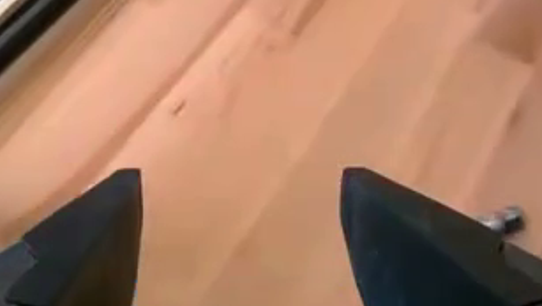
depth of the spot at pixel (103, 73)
35.1 cm.
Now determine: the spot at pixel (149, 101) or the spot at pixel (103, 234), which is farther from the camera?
The spot at pixel (149, 101).
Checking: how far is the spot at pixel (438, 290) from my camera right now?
7.8 cm.
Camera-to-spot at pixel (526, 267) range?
7.3 cm.
